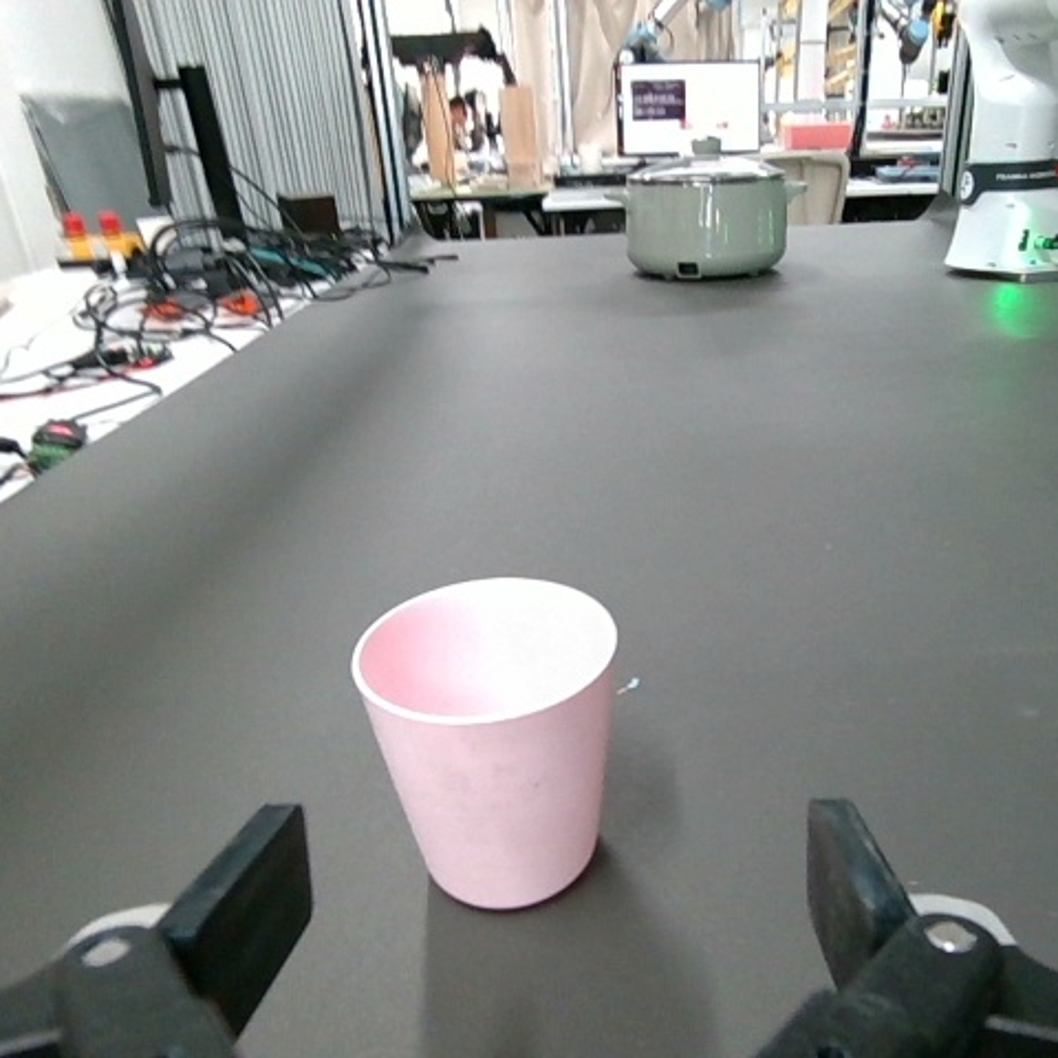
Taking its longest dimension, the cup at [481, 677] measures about 10 centimeters.
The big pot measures 24 centimeters across.
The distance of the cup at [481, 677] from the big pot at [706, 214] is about 106 centimeters.
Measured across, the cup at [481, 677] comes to 7 centimeters.
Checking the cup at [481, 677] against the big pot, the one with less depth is the cup.
